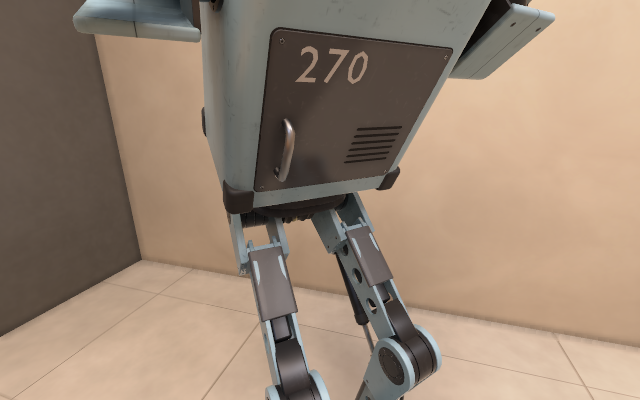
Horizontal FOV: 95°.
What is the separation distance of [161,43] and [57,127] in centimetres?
62.2

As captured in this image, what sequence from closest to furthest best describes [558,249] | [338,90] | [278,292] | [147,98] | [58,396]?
1. [338,90]
2. [278,292]
3. [58,396]
4. [558,249]
5. [147,98]

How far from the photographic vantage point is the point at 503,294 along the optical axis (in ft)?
4.037

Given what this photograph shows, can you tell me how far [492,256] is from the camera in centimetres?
120.0

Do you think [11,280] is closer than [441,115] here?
No

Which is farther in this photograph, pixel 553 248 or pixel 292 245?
pixel 292 245

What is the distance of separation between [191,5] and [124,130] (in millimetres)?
1635

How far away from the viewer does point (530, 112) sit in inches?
40.30

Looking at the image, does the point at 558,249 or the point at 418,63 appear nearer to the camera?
the point at 418,63

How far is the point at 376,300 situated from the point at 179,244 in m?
1.478

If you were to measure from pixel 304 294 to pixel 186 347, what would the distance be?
1.857ft

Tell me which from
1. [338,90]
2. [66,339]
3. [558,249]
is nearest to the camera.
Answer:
[338,90]

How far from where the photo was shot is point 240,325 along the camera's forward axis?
1275mm

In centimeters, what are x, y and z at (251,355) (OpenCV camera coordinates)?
(-26.2, 59.5, 111.7)

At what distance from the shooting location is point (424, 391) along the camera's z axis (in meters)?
0.966

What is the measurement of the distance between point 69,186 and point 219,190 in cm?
70.9

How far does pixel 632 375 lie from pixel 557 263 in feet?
1.364

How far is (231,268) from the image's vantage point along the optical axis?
165.0 cm

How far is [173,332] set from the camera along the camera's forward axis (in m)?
1.239

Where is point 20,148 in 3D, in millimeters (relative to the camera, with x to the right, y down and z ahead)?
(-1272, -219, 1240)

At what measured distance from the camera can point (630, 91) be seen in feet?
3.048

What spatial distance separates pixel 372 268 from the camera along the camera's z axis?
60.2cm

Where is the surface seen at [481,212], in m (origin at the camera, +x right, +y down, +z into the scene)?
(0.644, 0.050, 1.165)
